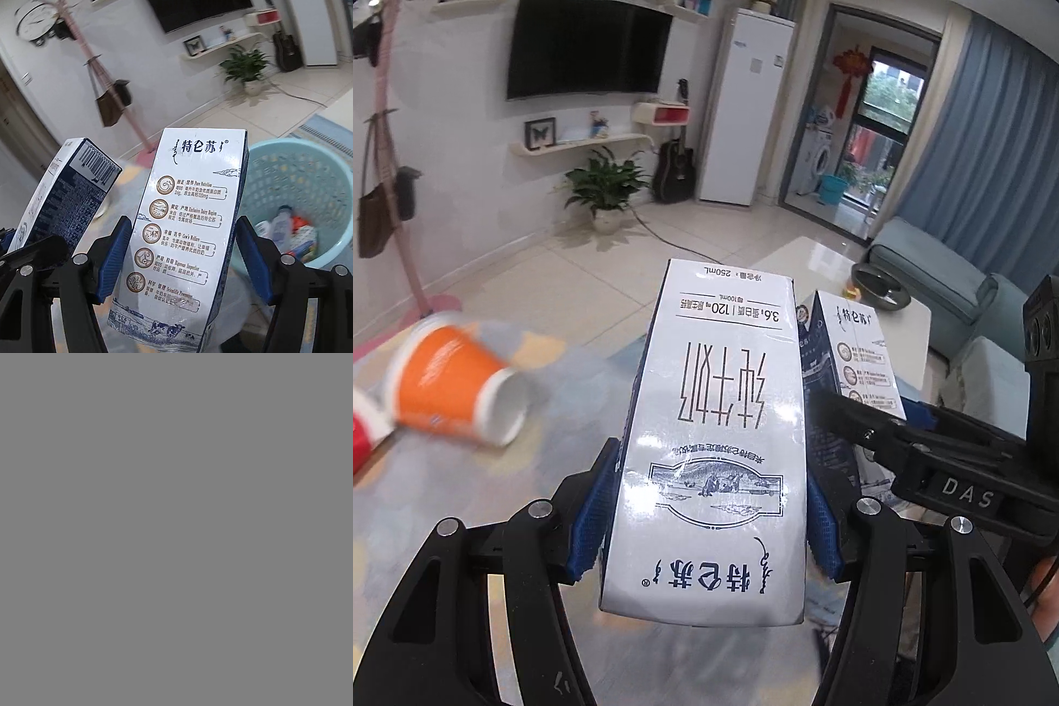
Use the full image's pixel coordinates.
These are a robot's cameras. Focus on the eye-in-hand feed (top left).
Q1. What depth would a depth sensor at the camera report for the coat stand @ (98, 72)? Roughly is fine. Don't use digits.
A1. Four feet

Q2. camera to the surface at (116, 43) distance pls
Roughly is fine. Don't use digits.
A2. Four feet

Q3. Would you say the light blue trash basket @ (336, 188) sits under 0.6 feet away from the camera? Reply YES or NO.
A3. NO

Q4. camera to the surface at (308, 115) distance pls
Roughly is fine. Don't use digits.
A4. Four feet

